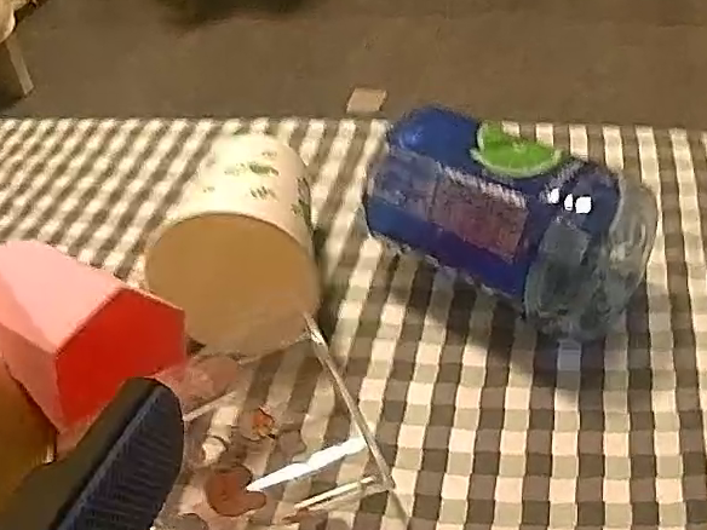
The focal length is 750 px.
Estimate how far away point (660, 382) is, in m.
0.28
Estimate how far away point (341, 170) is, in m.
0.40
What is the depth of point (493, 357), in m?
0.29
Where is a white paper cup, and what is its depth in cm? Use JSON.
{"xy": [231, 257], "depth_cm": 27.6}
